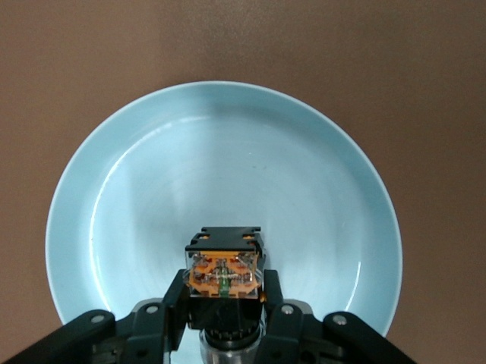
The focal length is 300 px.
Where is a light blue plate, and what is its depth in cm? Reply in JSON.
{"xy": [194, 155], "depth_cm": 16.2}
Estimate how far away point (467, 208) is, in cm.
15.7
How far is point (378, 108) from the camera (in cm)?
15.6
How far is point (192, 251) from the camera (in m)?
0.13
